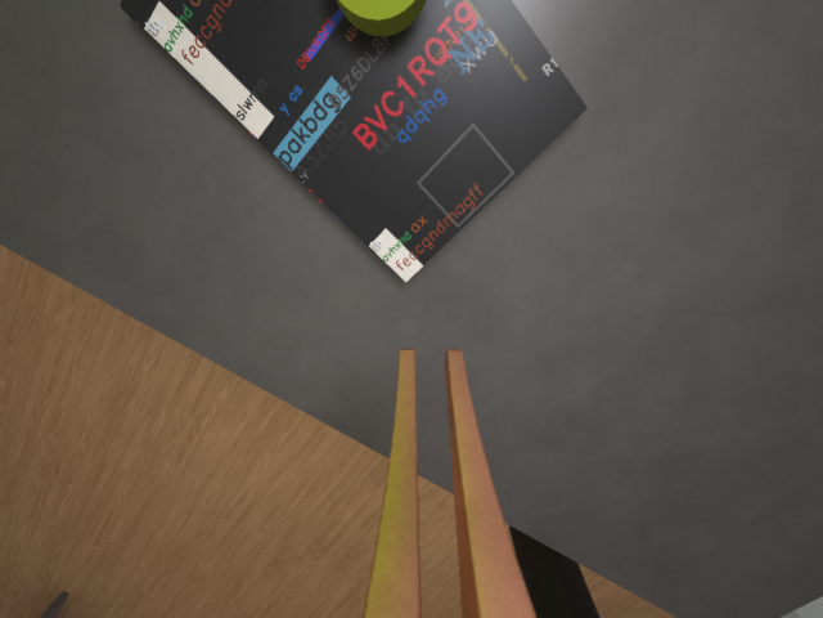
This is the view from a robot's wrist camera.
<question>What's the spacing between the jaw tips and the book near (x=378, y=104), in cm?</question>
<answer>14.4 cm.</answer>
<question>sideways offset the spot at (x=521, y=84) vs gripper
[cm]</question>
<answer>Right 5.3 cm.</answer>
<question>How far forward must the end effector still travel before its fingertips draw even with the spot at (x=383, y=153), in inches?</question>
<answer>4.9 in.</answer>
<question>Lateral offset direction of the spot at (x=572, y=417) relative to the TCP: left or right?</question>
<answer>Right.</answer>
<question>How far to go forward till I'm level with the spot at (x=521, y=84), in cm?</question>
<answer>13.6 cm.</answer>
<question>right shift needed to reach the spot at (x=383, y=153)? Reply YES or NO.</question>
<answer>NO.</answer>
